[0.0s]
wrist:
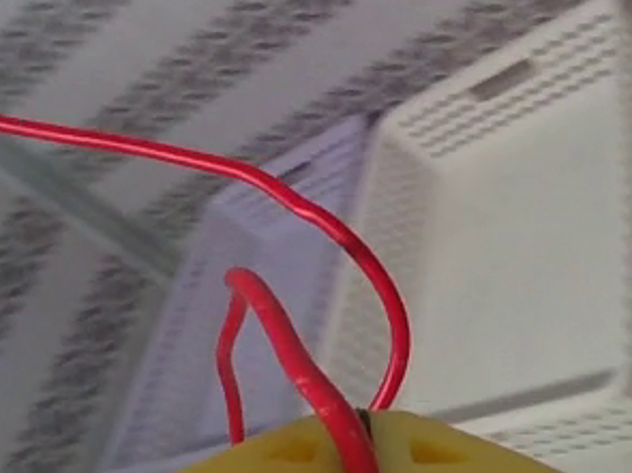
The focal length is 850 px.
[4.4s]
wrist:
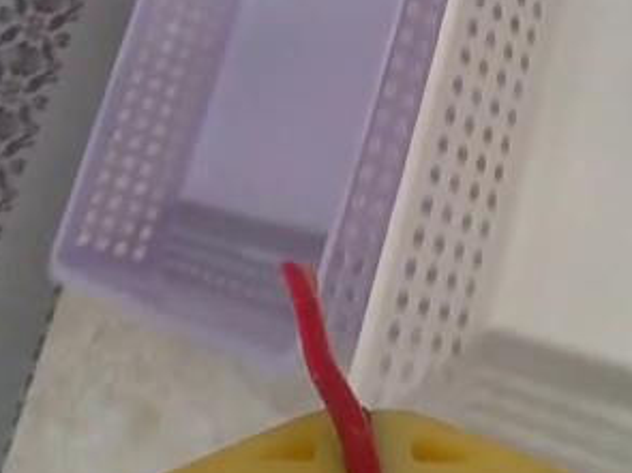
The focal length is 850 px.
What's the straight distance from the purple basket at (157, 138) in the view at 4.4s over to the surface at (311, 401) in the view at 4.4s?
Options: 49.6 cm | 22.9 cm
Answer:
22.9 cm
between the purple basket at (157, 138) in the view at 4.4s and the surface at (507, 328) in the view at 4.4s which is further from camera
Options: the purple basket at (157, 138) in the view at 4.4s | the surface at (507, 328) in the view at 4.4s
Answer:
the purple basket at (157, 138) in the view at 4.4s
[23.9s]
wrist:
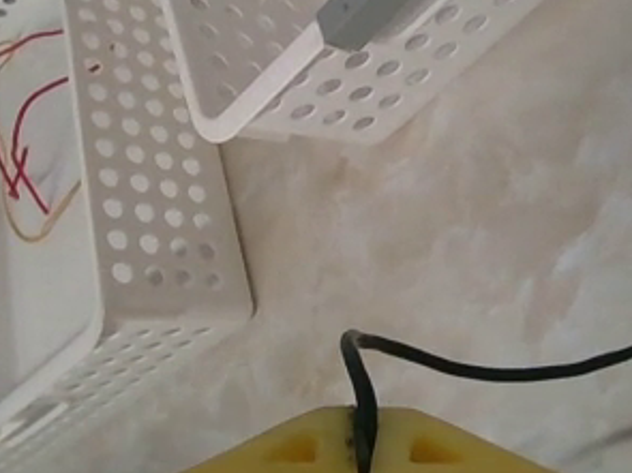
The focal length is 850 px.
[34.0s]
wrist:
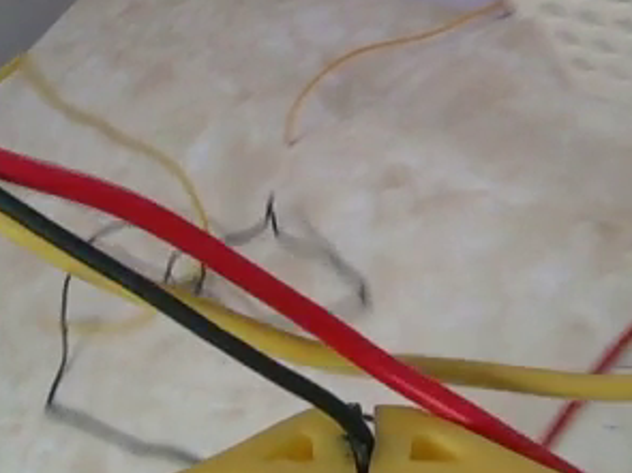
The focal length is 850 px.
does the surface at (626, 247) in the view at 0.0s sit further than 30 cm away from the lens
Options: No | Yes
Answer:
Yes
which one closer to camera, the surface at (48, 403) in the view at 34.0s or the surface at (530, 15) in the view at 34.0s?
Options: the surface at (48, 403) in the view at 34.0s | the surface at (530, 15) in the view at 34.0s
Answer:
the surface at (530, 15) in the view at 34.0s
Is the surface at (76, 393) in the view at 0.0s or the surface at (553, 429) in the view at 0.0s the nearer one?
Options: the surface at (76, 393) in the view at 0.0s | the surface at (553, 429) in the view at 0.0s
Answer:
the surface at (553, 429) in the view at 0.0s
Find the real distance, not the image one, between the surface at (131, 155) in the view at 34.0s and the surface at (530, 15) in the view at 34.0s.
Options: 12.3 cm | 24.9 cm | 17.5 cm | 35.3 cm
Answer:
24.9 cm
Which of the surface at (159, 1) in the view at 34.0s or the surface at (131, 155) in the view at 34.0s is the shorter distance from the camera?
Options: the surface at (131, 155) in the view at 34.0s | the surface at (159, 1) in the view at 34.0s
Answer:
the surface at (131, 155) in the view at 34.0s
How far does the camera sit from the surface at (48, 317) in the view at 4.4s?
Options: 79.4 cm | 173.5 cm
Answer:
79.4 cm
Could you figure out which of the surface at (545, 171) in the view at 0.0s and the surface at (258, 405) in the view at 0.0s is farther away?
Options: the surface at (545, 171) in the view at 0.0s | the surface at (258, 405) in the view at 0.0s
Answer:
the surface at (258, 405) in the view at 0.0s
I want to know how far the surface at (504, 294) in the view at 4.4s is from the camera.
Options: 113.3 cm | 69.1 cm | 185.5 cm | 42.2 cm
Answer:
42.2 cm
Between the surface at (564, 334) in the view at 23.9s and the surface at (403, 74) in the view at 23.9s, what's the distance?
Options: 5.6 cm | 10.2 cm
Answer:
10.2 cm
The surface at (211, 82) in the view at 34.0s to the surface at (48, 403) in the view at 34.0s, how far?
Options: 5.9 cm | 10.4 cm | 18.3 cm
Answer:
18.3 cm
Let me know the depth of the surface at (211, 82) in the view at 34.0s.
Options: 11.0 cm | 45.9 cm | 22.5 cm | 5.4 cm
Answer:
45.9 cm
